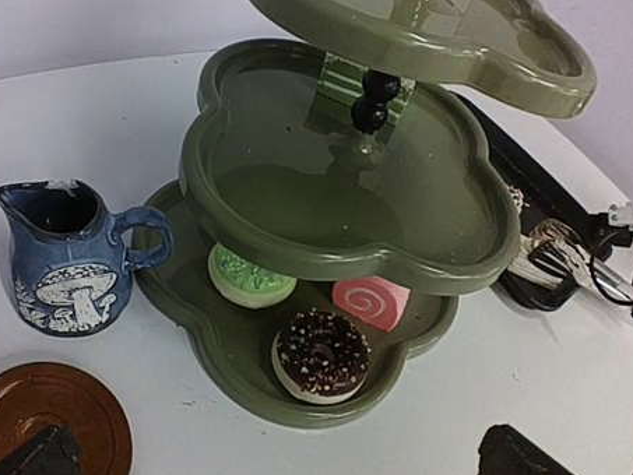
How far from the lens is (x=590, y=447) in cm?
36.1

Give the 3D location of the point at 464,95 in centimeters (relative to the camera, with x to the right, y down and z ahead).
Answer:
(25.2, -23.6, 75.2)

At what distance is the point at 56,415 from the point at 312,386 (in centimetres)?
16.5

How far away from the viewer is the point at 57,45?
485 millimetres

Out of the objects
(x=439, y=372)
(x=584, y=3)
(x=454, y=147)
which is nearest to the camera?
(x=454, y=147)

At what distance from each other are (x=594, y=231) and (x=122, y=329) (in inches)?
18.23

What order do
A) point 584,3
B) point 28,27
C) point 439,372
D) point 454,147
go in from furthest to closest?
point 584,3, point 28,27, point 439,372, point 454,147

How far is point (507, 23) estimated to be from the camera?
0.807 feet

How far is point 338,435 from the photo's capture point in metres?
0.313

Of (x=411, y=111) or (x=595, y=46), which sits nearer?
(x=411, y=111)

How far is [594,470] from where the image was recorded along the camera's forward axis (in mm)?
345

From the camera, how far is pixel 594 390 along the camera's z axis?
408mm

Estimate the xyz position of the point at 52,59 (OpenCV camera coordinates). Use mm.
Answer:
(-324, -218, 493)

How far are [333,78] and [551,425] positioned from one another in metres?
0.344

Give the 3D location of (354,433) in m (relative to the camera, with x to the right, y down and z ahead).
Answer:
(0.028, 0.139, 0.317)

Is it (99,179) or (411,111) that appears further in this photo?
(99,179)

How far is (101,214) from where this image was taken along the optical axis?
10.77 inches

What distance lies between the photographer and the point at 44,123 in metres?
0.421

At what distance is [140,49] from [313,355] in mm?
471

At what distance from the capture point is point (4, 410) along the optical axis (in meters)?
0.238

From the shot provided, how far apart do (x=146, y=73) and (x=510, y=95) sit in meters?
0.475

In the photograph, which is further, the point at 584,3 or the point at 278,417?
the point at 584,3

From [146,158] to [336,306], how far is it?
23.0 cm
